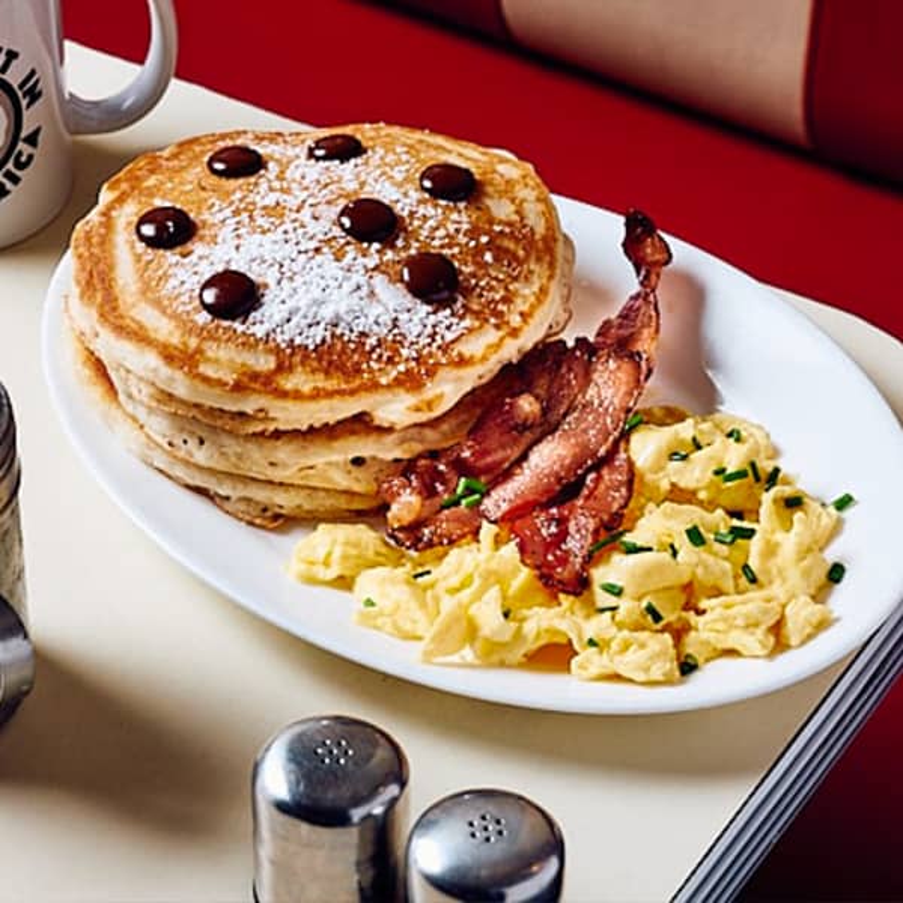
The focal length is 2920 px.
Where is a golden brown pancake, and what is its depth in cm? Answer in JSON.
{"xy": [310, 310], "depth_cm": 85.8}
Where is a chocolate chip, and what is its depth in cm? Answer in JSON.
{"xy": [164, 228], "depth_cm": 88.3}
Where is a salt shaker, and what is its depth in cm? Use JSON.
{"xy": [328, 813], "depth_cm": 71.7}
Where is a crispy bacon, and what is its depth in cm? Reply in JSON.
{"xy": [550, 440], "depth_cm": 85.9}
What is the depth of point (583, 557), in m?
0.813
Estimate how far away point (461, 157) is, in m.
0.937
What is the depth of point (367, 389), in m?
0.841
